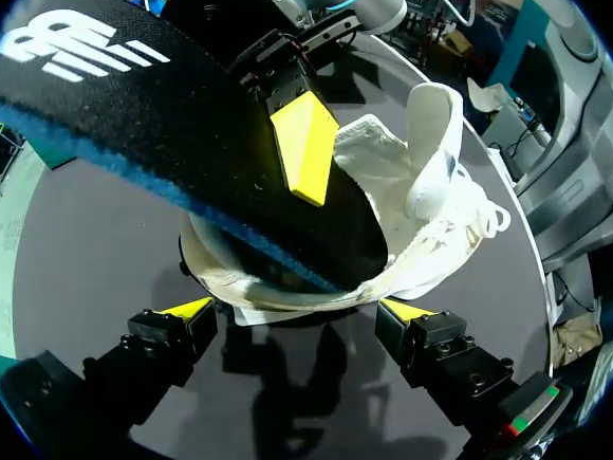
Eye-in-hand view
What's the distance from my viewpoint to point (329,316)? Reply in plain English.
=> 7.1 in, roughly.
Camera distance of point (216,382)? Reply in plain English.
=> Close to 5.8 in.
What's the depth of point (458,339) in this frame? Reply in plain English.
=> The depth is 2.5 in.
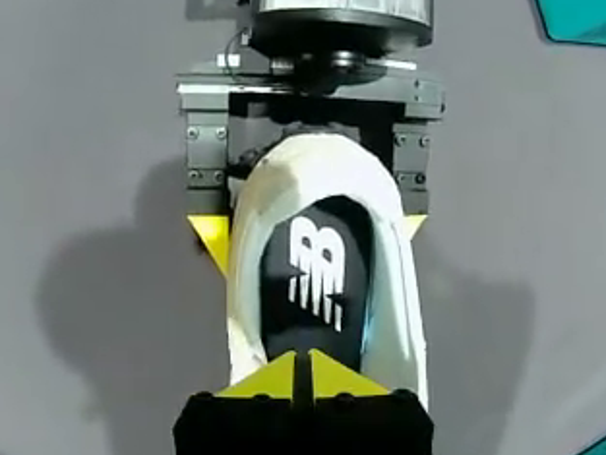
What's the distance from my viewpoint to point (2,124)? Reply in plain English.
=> 8.6 in, roughly.
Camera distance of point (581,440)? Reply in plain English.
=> Close to 11.8 in.
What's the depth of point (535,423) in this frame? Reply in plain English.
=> The depth is 11.3 in.
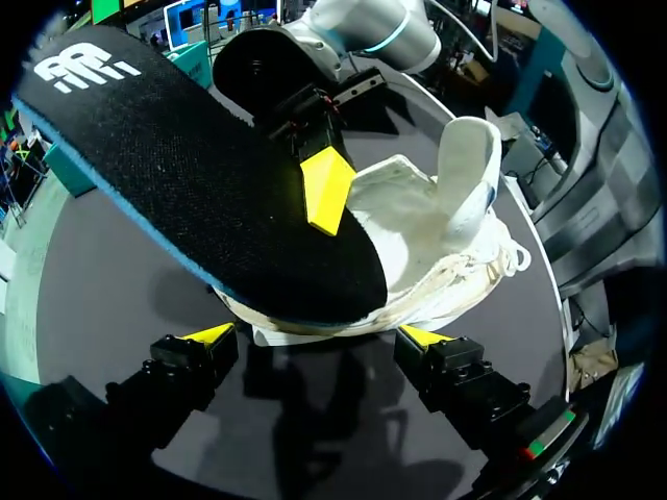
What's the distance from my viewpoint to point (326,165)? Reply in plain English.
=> 3.9 in, roughly.
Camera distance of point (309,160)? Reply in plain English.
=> Close to 4.1 in.
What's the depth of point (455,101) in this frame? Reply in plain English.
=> The depth is 80.9 in.
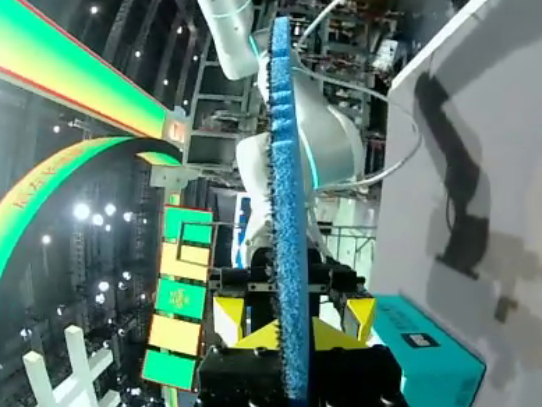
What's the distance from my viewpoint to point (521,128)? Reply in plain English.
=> 11.4 in, roughly.
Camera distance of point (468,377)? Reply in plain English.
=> Close to 11.4 in.
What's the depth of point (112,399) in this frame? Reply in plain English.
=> The depth is 190.5 in.
